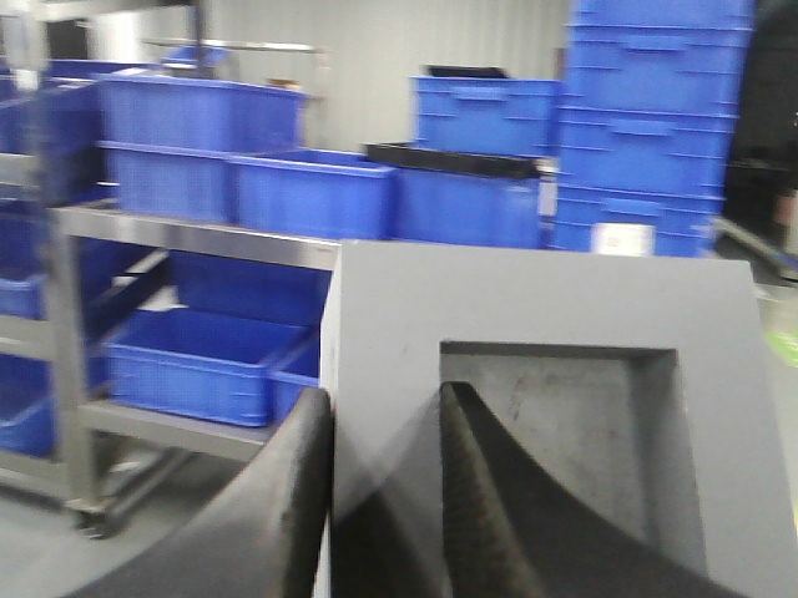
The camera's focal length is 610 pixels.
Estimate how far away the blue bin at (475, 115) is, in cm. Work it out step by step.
Physical size ≈ 27.4 cm
Edge pixels: (417, 114), (554, 118)
Size in pixels = sqrt((554 - 417)^2 + (118 - 114)^2) = 137 px
Distance = focal length * physical size / size in pixels = 610 * 27.4 / 137 = 122.0 cm
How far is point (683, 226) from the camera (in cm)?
113.9
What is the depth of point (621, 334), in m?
0.137
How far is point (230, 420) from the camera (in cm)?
152.2
